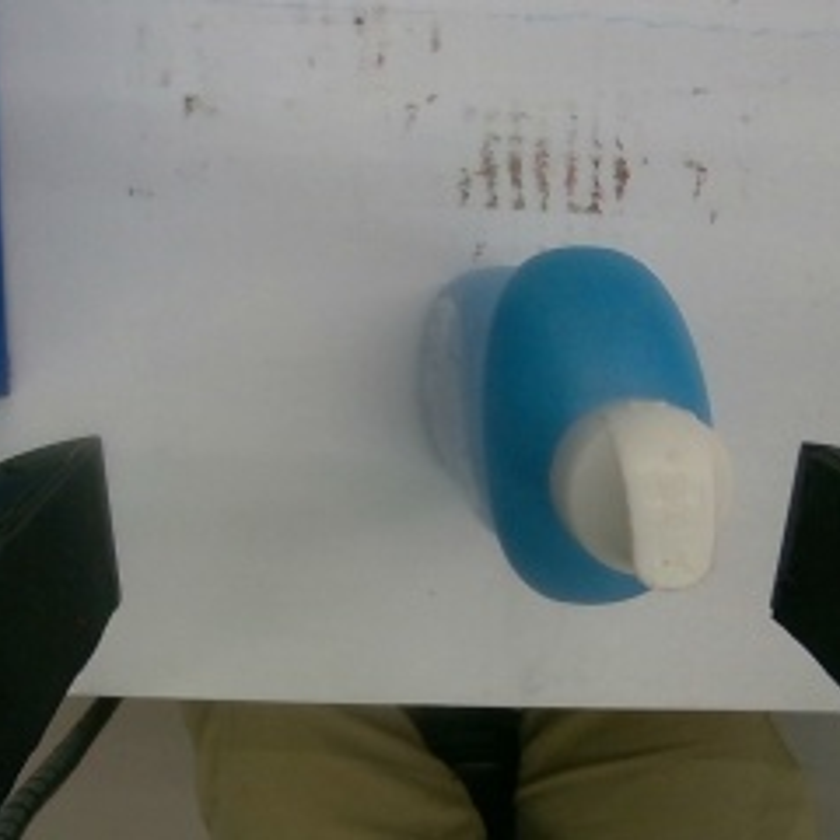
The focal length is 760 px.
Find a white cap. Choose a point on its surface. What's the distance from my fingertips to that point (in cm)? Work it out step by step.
Where the fingertips would meet: at (433, 471), depth ≈ 11.4 cm
White cap: at (642, 474), depth ≈ 13.6 cm
Forward = object depth − fingertip depth = 13.6 − 11.4 = 2.2 cm
Right of the fingertips ≈ 3.9 cm
Down from the fingertips ≈ 0.2 cm
Distance = √(forward² + right² + down²) = √(2.2² + 3.9² + 0.2²) = 4.5 cm
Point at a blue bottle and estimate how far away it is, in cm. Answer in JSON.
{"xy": [582, 449], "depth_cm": 14.4}
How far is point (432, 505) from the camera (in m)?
0.34
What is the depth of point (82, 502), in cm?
9.0
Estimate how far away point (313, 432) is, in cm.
32.9
